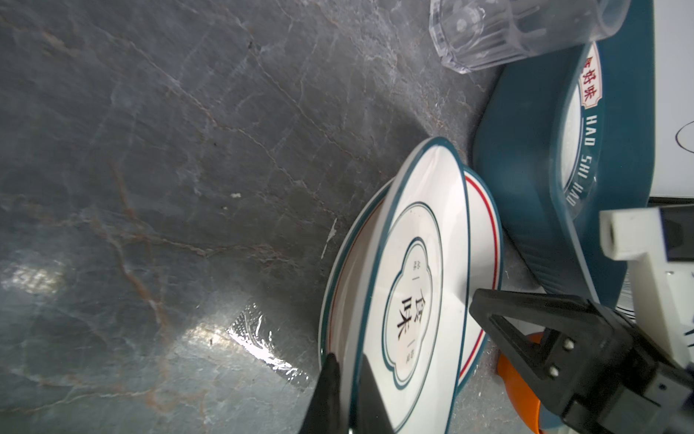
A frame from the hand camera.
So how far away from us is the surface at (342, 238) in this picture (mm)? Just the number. 163
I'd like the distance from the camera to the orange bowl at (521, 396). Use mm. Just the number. 273
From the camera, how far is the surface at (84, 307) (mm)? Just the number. 98
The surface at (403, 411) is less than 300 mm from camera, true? yes
